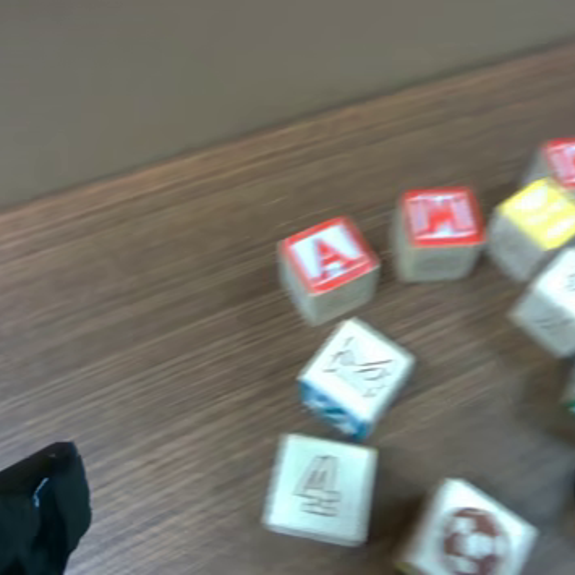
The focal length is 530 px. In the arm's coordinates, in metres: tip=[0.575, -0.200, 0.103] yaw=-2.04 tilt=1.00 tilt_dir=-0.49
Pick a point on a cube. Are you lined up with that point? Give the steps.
Cube: at (324, 477)
Going straight down, the gripper lands at: (328, 527)
Offset right in the picture ≈ -0.001 m
Offset up in the picture ≈ 0.016 m
Picture right, in the arm's axes = (cos(yaw), sin(yaw)) = (cos(-2.04), sin(-2.04)) = (-0.452, -0.892)
Picture up, in the arm's axes = (-sin(yaw), cos(yaw)) = (0.892, -0.452)
Move = offset right × picture right + offset up × picture up = -0.001 × (-0.452, -0.892) + 0.016 × (0.892, -0.452) = (0.015, -0.006) m
Target = tip + move = (0.575, -0.200) + (0.015, -0.006) = (0.590, -0.206) m
Length of the move = √(0.015² + (-0.006)²) = 0.016 m
Lined up (within 0.02 m)? 0.016 < 0.02, so yes
